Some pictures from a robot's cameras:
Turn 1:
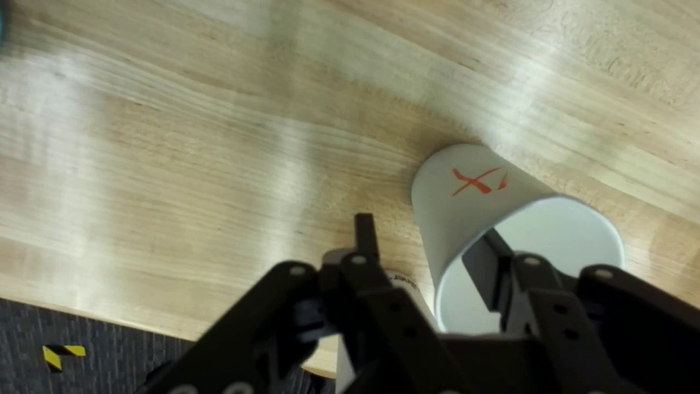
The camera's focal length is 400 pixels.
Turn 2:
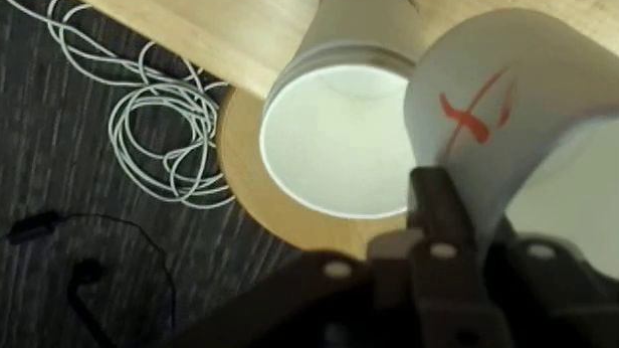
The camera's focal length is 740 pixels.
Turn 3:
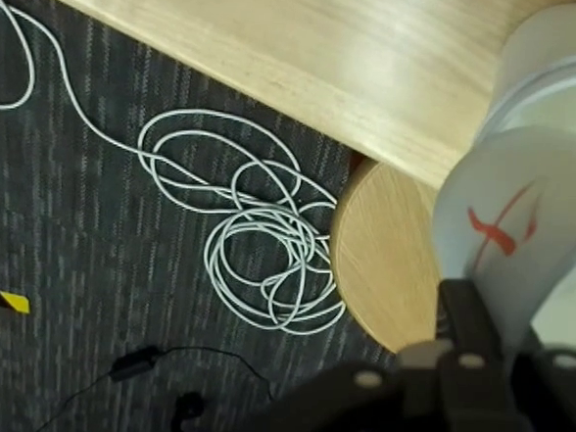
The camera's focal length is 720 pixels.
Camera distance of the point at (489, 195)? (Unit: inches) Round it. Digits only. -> 7
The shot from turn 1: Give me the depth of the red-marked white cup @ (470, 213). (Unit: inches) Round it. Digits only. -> 6
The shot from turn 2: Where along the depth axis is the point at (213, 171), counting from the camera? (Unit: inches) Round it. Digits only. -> 67
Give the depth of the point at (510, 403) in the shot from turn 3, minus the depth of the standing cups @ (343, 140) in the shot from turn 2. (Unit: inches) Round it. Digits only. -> -8
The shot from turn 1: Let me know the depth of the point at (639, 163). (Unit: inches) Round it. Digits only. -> 9
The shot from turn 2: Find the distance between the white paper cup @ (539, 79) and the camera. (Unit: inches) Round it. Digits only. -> 6
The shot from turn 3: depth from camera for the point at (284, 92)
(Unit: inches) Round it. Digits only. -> 13
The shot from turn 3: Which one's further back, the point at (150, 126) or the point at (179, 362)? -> point at (179, 362)
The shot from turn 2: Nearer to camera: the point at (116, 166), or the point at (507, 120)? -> point at (507, 120)
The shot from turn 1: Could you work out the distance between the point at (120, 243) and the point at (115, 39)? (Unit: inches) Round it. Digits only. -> 5
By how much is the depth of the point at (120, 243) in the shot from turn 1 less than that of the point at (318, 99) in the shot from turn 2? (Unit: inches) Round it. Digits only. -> 3
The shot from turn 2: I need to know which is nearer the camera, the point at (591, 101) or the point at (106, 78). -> point at (591, 101)
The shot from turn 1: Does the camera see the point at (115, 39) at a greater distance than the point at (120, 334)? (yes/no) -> No.
